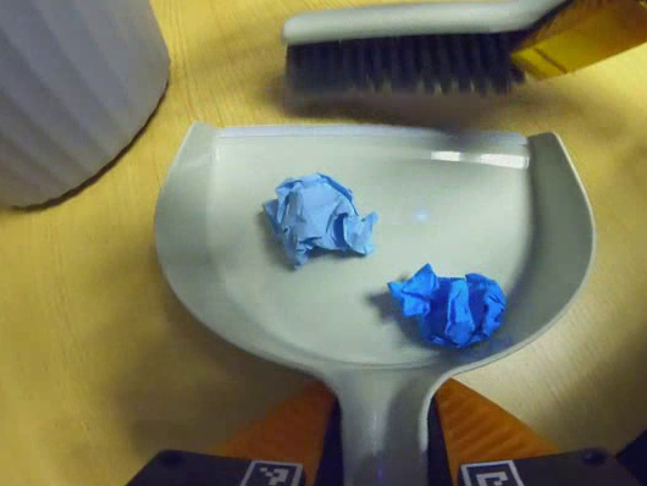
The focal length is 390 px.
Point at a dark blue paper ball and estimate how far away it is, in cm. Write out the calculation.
Pixel: (449, 305)
Endpoints: (393, 297), (499, 317)
Size in pixels = sqrt((499 - 393)**2 + (317 - 297)**2) = 108 px
True size ~ 4.2 cm
Distance from the camera = focal length * true size / size in pixels = 390 * 4.2 / 108 = 15.2 cm
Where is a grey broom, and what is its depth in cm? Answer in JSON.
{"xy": [401, 48], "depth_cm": 15.4}
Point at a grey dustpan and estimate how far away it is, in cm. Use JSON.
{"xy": [480, 198], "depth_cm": 17.4}
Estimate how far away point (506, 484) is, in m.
0.07
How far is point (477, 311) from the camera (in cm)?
14.3
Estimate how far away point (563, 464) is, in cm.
6.9
